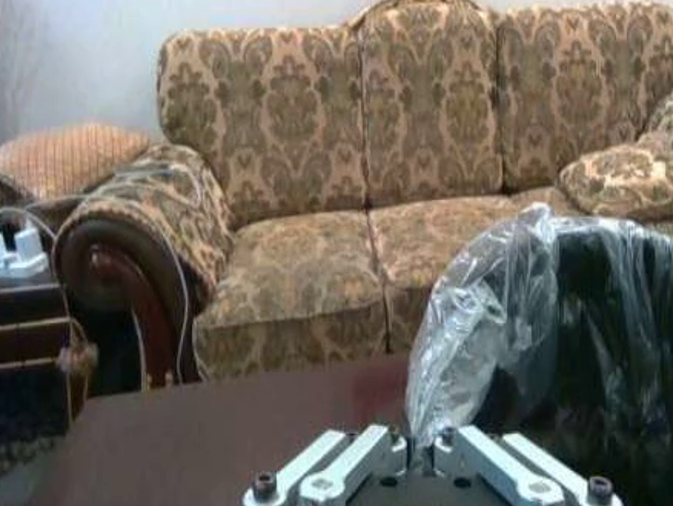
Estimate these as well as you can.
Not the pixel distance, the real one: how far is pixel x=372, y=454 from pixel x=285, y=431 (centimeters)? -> ~73.0 cm.
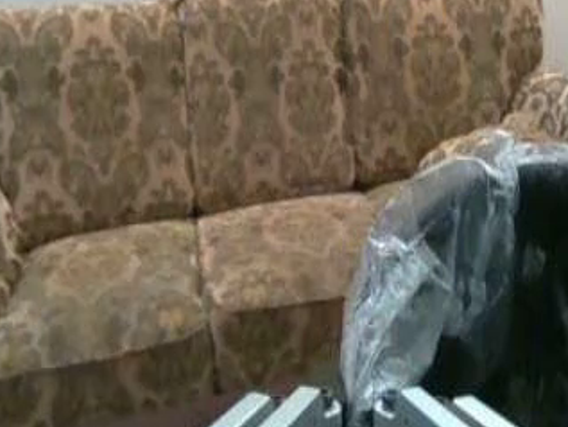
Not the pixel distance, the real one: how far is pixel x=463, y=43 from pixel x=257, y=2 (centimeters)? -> ~71.3 cm.
